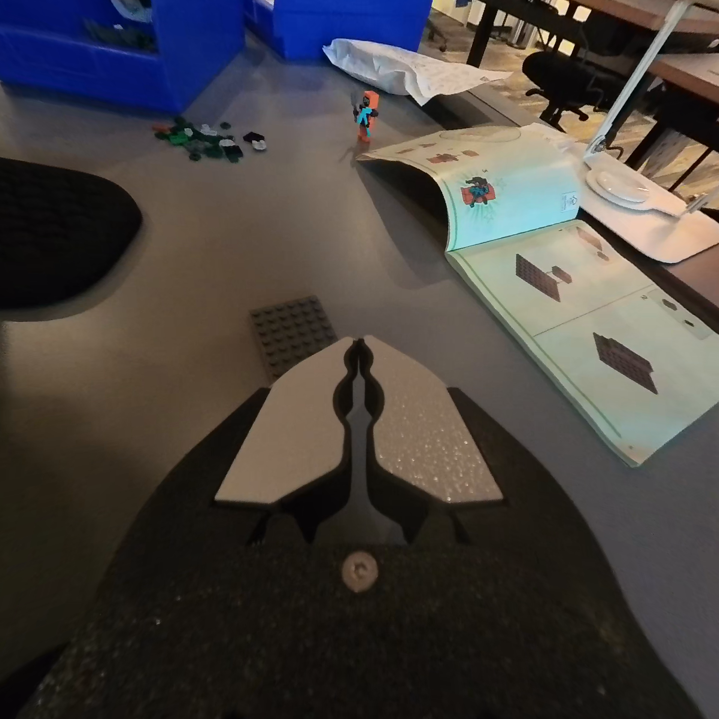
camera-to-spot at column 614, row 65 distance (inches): 53
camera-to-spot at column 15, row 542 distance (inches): 5
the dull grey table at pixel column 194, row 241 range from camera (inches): 9
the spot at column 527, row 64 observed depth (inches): 68
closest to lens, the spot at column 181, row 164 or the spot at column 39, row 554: spot at column 39, row 554
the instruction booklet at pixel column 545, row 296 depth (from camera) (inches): 10
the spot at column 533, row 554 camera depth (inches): 2
